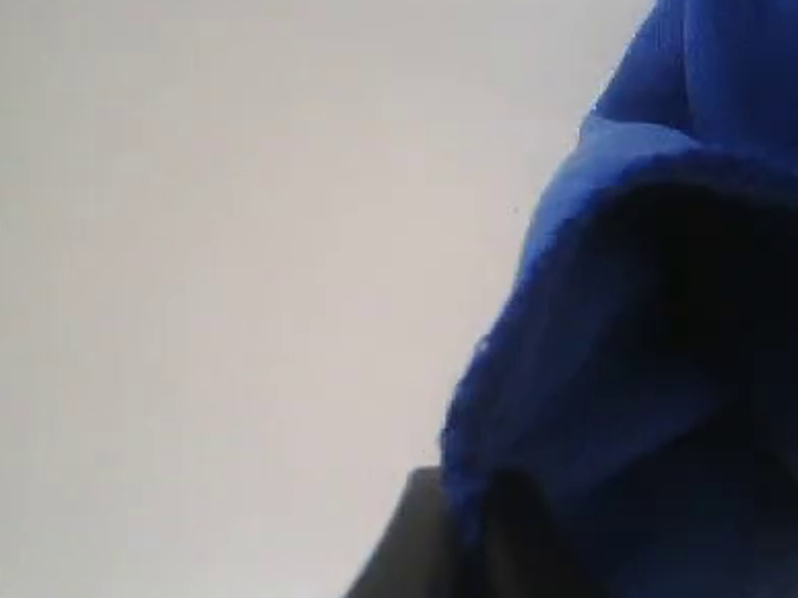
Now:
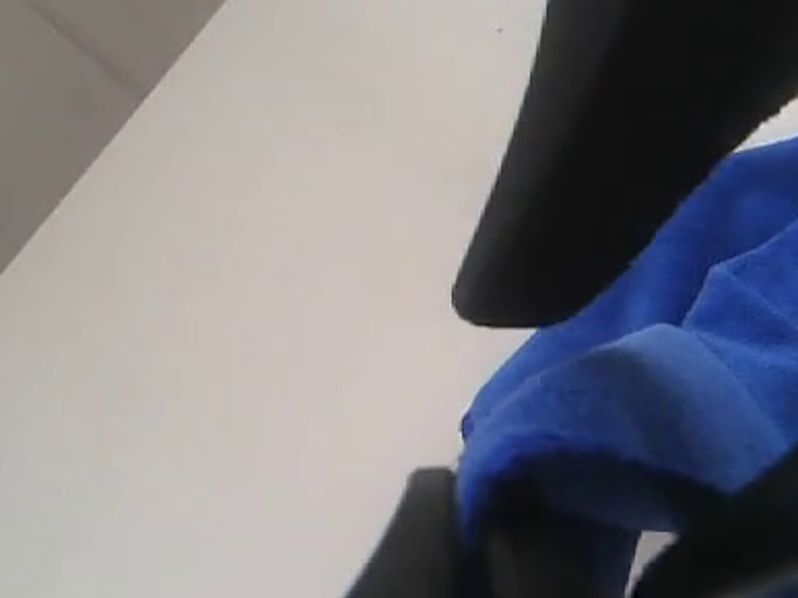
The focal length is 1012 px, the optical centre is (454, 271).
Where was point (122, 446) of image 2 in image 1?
[131, 327]
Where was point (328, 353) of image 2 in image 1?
[325, 126]
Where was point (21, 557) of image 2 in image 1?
[72, 489]
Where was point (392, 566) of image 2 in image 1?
on the gripper
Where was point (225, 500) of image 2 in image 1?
[267, 352]
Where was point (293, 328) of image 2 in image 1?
[273, 111]
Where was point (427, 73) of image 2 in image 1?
out of view
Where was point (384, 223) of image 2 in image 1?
out of view
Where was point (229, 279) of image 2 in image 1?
[177, 79]
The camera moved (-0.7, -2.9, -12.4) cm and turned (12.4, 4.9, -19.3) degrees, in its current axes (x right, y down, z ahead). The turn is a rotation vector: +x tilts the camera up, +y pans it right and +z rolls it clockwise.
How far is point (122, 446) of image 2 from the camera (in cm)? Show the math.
Match in image 1: (131, 327)
Lens distortion: small
Without the rotation = (131, 327) rotated by (-12.4, -4.9, 19.3) degrees = (-13, 421)
Shift in x = -13 - 122 = -135 px
Pixels from centre = -13 - 454 = -467 px
Depth = (focal length × move right - pixels from centre × move ahead) / shift = (1012 × (-0.7) - (-467) × (-12.4)) / (-135) = (-708.4 - 5790.8) / (-135) = -6499.2 / (-135) = 48.1 cm
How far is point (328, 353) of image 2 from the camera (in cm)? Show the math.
Match in image 1: (325, 126)
Lens distortion: small
Without the rotation = (325, 126) rotated by (-12.4, -4.9, 19.3) degrees = (258, 293)
Shift in x = 258 - 328 = -70 px
Pixels from centre = 258 - 454 = -196 px
Depth = (focal length × move right - pixels from centre × move ahead) / shift = (1012 × (-0.7) - (-196) × (-12.4)) / (-70) = (-708.4 - 2430.4) / (-70) = -3138.8 / (-70) = 44.8 cm
